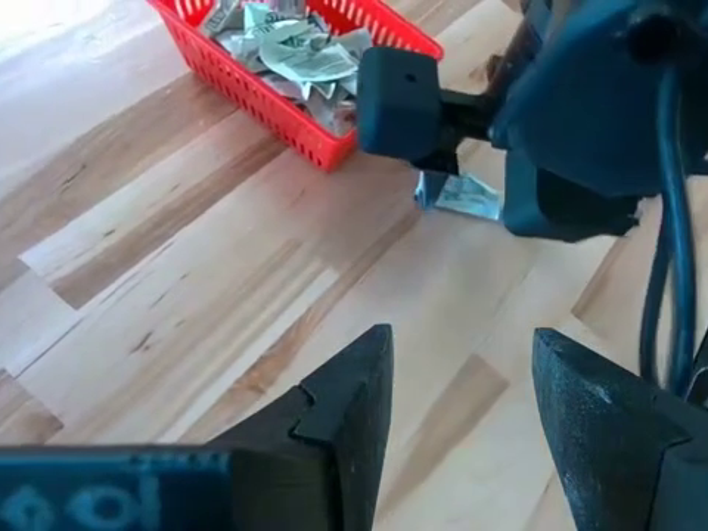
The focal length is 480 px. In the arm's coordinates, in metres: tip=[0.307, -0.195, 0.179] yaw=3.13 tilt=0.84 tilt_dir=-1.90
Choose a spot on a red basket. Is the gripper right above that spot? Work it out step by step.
Red basket: at (322, 146)
Going straight down, the gripper lands at: (342, 435)
Offset right in the picture ≈ -0.030 m
Offset up in the picture ≈ 0.162 m
Picture right, in the arm's axes = (cos(yaw), sin(yaw)) = (cos(3.13), sin(3.13)) = (-1.000, 0.012)
Picture up, in the arm's axes = (-sin(yaw), cos(yaw)) = (-0.012, -1.000)
Move = offset right · picture right + offset up · picture up = -0.030 · (-1.000, 0.012) + 0.162 · (-0.012, -1.000) = (0.028, -0.162) m
Goal = tip + move = (0.307, -0.195) + (0.028, -0.162) = (0.335, -0.357) m
Length of the move = √(0.028² + (-0.162)²) = 0.164 m
Lined up (within 0.02 m)? 0.164 ≥ 0.02, so no
